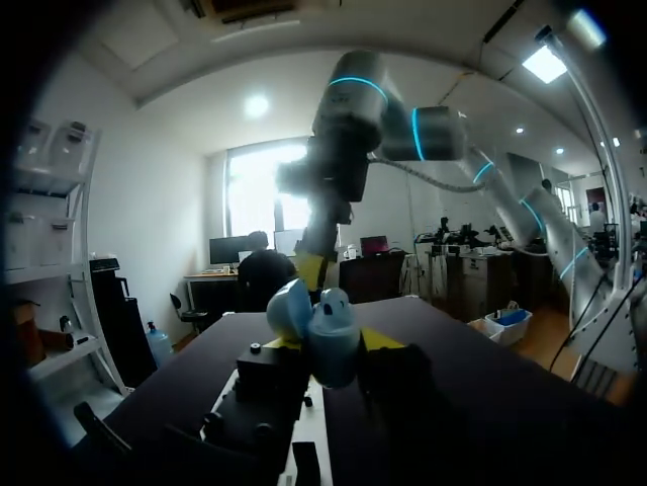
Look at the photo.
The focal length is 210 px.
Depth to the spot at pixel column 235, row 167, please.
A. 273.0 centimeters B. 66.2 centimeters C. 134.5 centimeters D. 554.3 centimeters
A
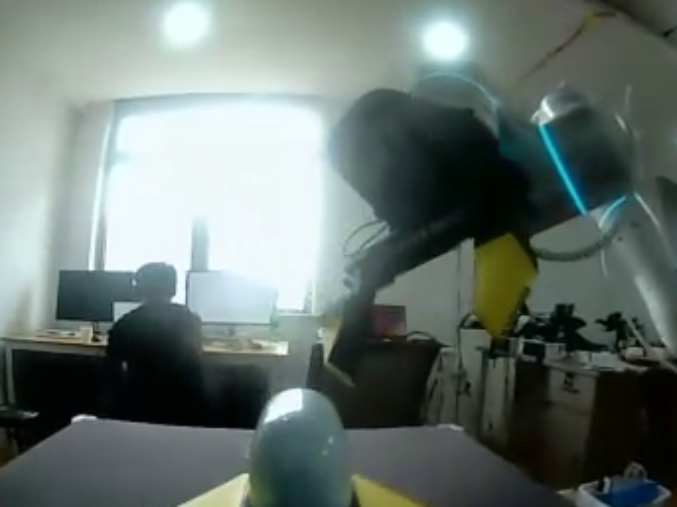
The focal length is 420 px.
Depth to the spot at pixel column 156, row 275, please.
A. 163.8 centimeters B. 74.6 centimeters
A
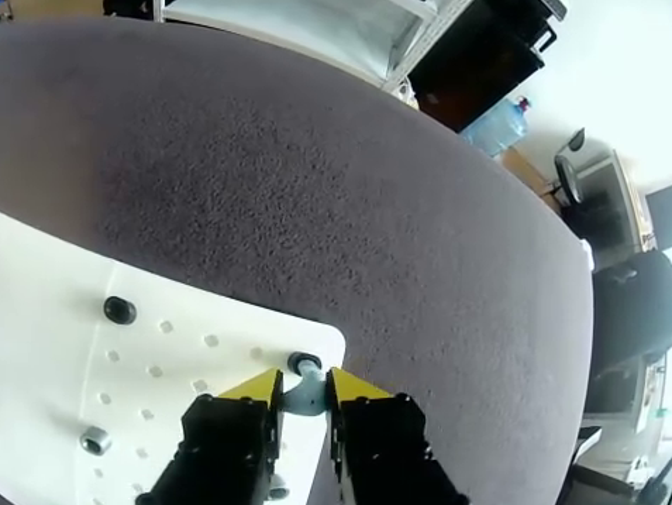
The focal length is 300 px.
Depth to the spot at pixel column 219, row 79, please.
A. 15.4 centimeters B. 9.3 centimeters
A
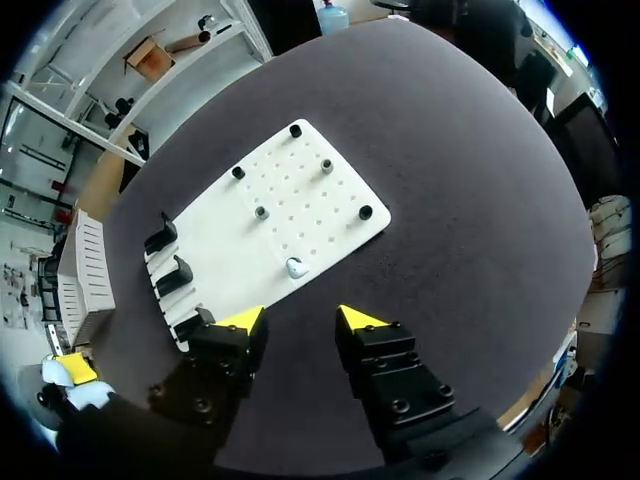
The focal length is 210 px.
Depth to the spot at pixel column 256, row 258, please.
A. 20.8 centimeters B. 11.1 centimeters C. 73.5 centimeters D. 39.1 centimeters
A
